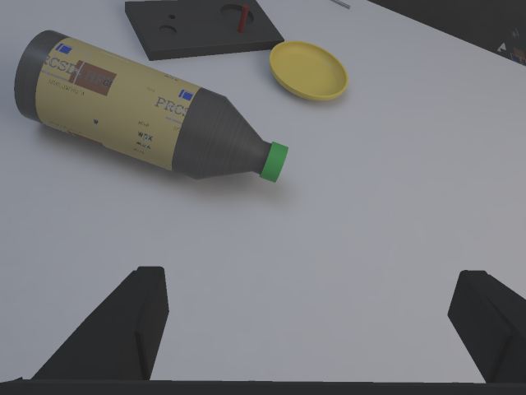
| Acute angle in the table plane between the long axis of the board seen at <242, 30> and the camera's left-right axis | 27 deg |
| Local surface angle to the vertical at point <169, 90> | 88 deg |
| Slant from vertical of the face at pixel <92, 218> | 90 deg |
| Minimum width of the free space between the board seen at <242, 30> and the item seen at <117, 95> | 3 in |
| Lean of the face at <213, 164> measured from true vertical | 10 deg |
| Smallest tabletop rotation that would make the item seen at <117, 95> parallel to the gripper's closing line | 14 deg |
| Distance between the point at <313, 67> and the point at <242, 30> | 3 in |
